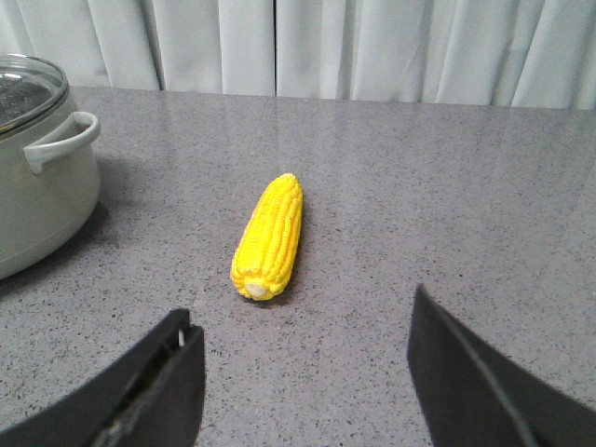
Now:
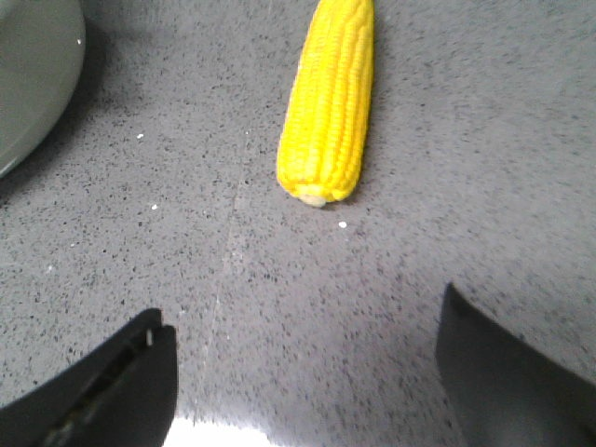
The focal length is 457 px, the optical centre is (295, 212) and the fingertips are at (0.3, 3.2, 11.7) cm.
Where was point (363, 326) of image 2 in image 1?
[289, 384]
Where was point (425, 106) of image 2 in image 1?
[336, 251]
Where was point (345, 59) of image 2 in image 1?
[282, 210]
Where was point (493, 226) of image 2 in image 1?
[384, 320]
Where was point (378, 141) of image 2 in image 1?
[304, 269]
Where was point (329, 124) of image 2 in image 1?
[270, 240]
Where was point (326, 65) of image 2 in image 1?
[270, 211]
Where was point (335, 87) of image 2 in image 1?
[276, 222]
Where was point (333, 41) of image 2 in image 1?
[276, 201]
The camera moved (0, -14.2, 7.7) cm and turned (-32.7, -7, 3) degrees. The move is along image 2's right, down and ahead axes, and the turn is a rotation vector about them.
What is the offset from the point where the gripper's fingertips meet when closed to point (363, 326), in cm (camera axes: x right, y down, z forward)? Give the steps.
Match in image 1: (289, 384)
Lens distortion: small
With the camera's turn undone = (289, 384) rotated by (32.7, 7, -3) degrees = (347, 113)
Disparity in y = 113 - 326 = -213 px
Pixels from centre = 113 - 212 = -99 px
Depth = (focal length * move down - pixels from centre * move ahead) / disparity = (457 * (-14.2) - (-99) * 7.7) / (-213) = (-6489.4 - (-762.3)) / (-213) = -5727.1 / (-213) = 26.9 cm
Right of the camera = (x - centre x) * depth / focal length = (363 - 295) * 26.9 / 457 = 4.0 cm
Down from the camera = (y - centre y) * depth / focal length = (326 - 212) * 26.9 / 457 = 6.7 cm
Offset = (right, down, depth) - fingertips = (4.0, 6.7, 26.9) - (0.3, 3.2, 11.7) = (3.7, 3.5, 15.2) cm
Is that point where the fingertips would close? no
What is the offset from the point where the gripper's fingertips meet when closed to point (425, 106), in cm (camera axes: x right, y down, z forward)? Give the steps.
Match in image 1: (336, 251)
Lens distortion: small
With the camera's turn undone = (336, 251) rotated by (32.7, 7, -3) degrees = (399, -36)
Disparity in y = -36 - 106 = -142 px
Pixels from centre = -36 - 212 = -248 px
Depth = (focal length * move down - pixels from centre * move ahead) / disparity = (457 * (-14.2) - (-248) * 7.7) / (-142) = (-6489.4 - (-1909.6)) / (-142) = -4579.8 / (-142) = 32.3 cm
Right of the camera = (x - centre x) * depth / focal length = (425 - 295) * 32.3 / 457 = 9.2 cm
Down from the camera = (y - centre y) * depth / focal length = (106 - 212) * 32.3 / 457 = -7.5 cm
Offset = (right, down, depth) - fingertips = (9.2, -7.5, 32.3) - (0.3, 3.2, 11.7) = (8.9, -10.7, 20.6) cm
Is that point where the fingertips would close? no
